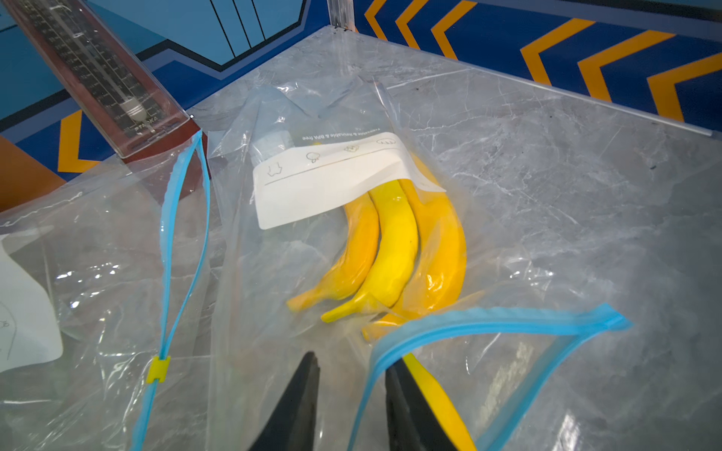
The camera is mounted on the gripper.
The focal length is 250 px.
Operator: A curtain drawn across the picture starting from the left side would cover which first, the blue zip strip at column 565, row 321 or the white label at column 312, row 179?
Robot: The white label
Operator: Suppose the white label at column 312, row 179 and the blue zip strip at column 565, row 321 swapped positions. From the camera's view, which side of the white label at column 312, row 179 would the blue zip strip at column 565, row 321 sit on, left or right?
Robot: Left
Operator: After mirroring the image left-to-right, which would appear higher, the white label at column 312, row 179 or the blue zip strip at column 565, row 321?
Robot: The white label
